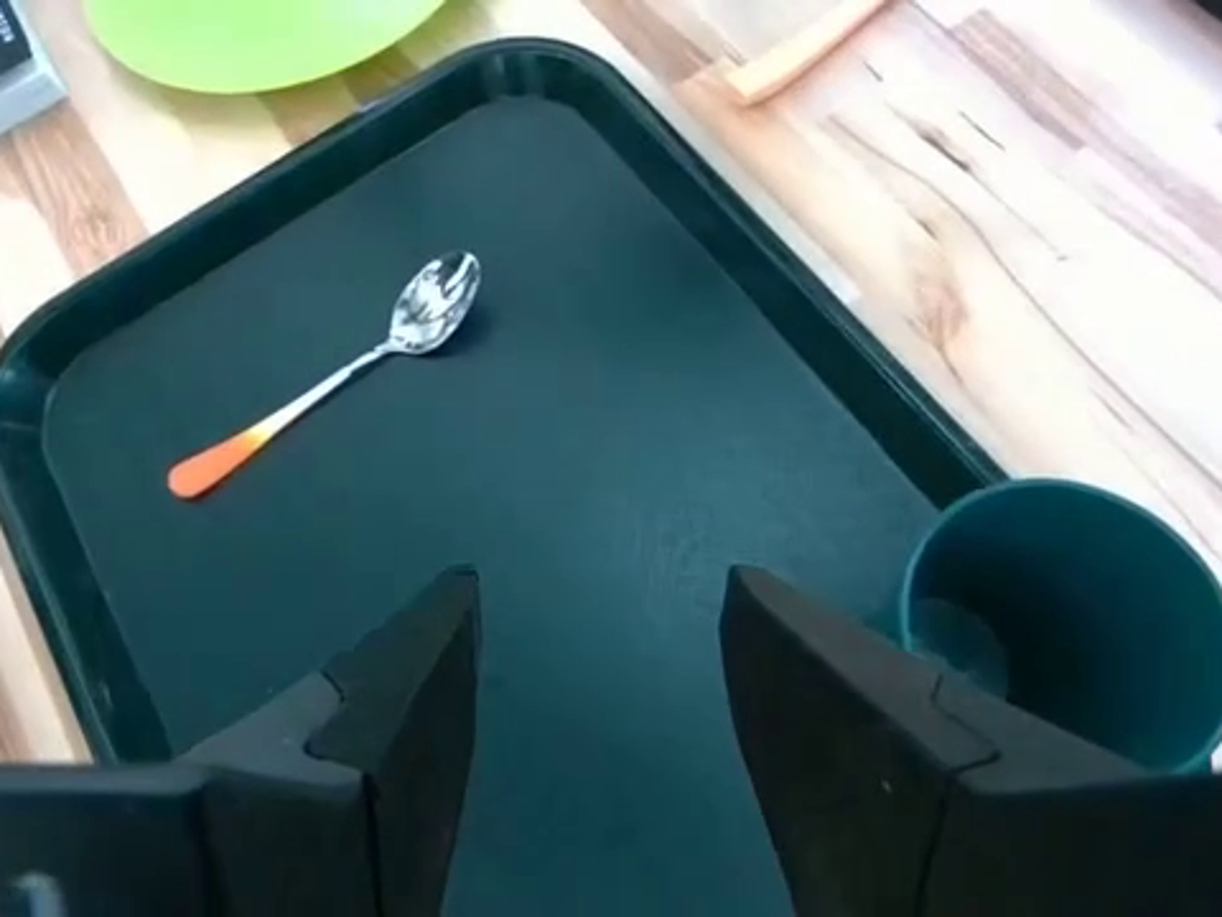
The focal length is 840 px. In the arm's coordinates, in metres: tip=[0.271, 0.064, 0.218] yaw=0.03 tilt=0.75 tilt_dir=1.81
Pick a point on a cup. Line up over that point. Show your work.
Cup: pixel (1062, 599)
Going straight down, the gripper lands at: (670, 729)
Gap right in the image: about 0.131 m
Gap up in the image: about 0.037 m
Image right, in the arm's axes = (cos(yaw), sin(yaw)) = (cos(0.03), sin(0.03)) = (1.000, 0.030)
Image up, in the arm's axes = (-sin(yaw), cos(yaw)) = (-0.030, 1.000)
Move = gap right * image right + gap up * image up = 0.131 * (1.000, 0.030) + 0.037 * (-0.030, 1.000) = (0.130, 0.041) m
Target = tip + move = (0.271, 0.064) + (0.130, 0.041) = (0.401, 0.105) m
Distance to move = sqrt(0.130^2 + 0.041^2) = 0.136 m
Lined up before moving (within 0.02 m)? 0.136 >= 0.02, so no
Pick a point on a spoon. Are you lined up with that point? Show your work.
Spoon: pixel (434, 301)
Going straight down, the gripper lands at: (670, 729)
Gap right in the image: about -0.098 m
Gap up in the image: about 0.192 m
Image right, in the arm's axes = (cos(yaw), sin(yaw)) = (cos(0.03), sin(0.03)) = (1.000, 0.030)
Image up, in the arm's axes = (-sin(yaw), cos(yaw)) = (-0.030, 1.000)
Move = gap right * image right + gap up * image up = -0.098 * (1.000, 0.030) + 0.192 * (-0.030, 1.000) = (-0.104, 0.189) m
Target = tip + move = (0.271, 0.064) + (-0.104, 0.189) = (0.167, 0.253) m
Distance to move = sqrt((-0.104)^2 + 0.189^2) = 0.216 m
Lined up (within 0.02 m)? 0.216 >= 0.02, so no
